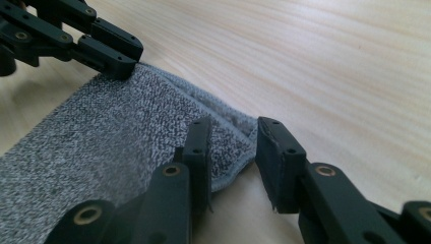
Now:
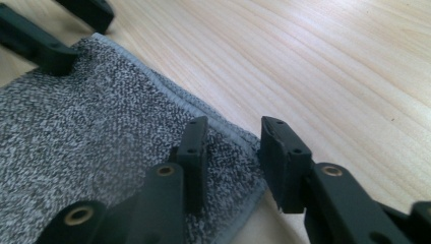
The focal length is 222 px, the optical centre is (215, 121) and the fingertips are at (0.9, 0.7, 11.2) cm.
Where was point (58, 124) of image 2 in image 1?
[103, 120]
